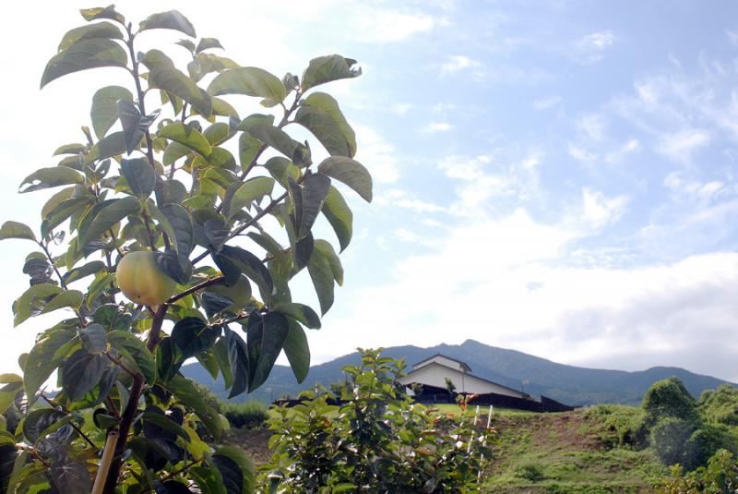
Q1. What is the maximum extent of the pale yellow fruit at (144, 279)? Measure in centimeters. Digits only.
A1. 8.2

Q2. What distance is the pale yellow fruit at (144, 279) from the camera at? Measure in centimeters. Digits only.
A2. 112.9

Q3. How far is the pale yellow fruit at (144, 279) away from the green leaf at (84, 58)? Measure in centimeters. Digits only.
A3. 30.8

